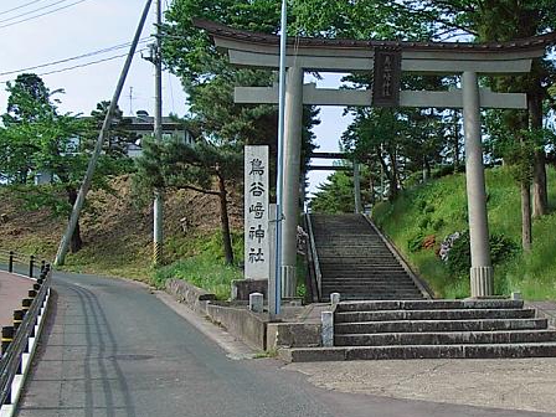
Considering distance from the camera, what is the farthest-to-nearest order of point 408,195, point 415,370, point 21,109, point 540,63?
point 21,109, point 408,195, point 540,63, point 415,370

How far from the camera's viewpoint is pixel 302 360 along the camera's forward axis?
12502 mm

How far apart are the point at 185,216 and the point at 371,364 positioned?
31.6 m

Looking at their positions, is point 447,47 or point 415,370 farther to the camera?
point 447,47

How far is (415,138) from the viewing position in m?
39.1

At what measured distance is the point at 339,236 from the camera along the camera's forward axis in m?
32.8

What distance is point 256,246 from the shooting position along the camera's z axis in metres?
18.8

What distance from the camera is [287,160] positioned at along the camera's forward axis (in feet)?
66.8

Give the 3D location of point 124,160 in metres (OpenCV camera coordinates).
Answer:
(-7.73, -2.41, 40.57)

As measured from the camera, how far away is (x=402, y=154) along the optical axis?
43705mm

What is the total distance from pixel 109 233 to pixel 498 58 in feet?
92.2

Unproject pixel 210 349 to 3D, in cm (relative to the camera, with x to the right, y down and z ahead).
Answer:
(-120, 252, 1403)

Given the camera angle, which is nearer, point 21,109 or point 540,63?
point 540,63

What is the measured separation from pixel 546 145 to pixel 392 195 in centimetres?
1550

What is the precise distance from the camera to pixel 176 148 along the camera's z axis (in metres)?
28.8

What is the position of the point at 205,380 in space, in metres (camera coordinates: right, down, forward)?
(-0.98, 2.34, 10.64)

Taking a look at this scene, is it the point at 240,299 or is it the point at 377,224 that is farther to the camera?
the point at 377,224

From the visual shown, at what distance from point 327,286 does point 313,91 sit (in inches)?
310

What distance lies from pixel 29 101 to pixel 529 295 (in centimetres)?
3179

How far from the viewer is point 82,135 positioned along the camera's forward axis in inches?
1607

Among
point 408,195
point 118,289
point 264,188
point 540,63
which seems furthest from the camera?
point 408,195

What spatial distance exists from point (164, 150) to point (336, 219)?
34.6 feet

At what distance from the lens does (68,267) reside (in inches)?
1506
